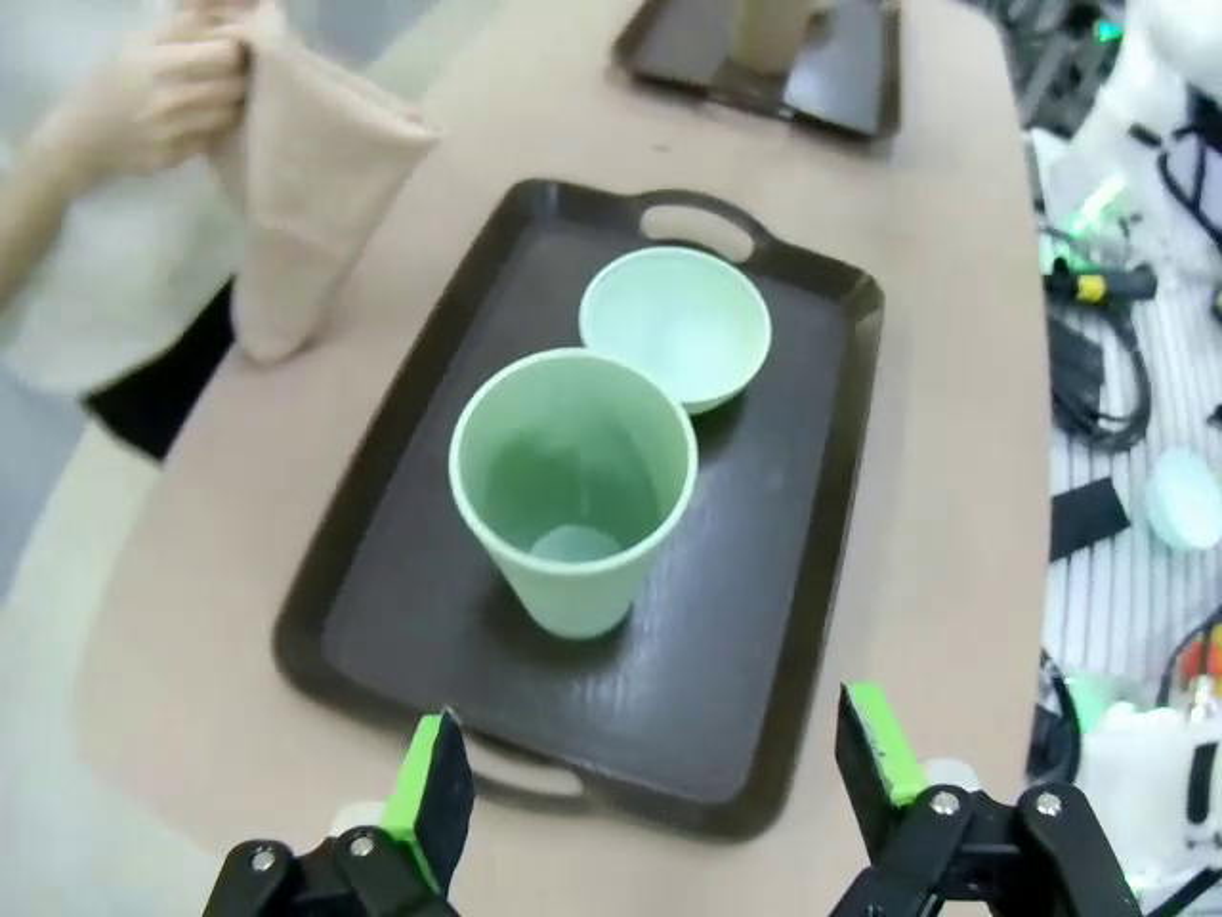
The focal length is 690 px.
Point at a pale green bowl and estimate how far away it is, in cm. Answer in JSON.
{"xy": [676, 314], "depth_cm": 43.3}
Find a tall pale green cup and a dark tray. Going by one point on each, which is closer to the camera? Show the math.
Tall pale green cup: at (569, 449), depth ≈ 31.7 cm
Dark tray: at (676, 715), depth ≈ 35.8 cm
Compare the depths: 31.7 < 35.8
Closer to the camera: tall pale green cup
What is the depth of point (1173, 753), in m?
0.35
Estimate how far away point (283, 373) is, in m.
0.44
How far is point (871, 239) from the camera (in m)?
0.52
